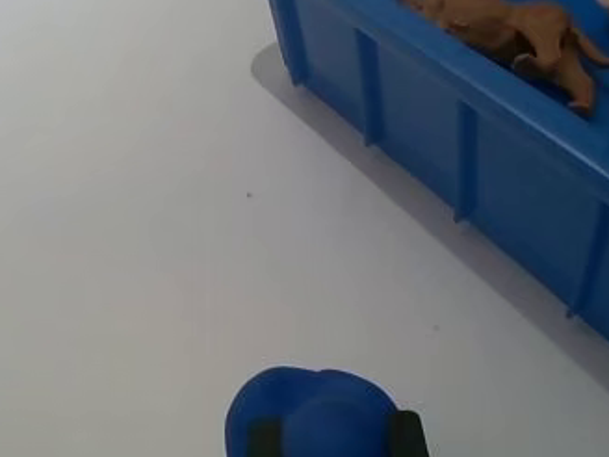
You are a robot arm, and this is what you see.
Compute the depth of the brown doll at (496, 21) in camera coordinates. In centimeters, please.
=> 25 cm
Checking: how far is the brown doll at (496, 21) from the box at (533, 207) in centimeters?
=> 9 cm
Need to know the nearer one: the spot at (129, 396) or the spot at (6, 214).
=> the spot at (129, 396)
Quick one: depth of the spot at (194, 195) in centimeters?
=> 26 cm
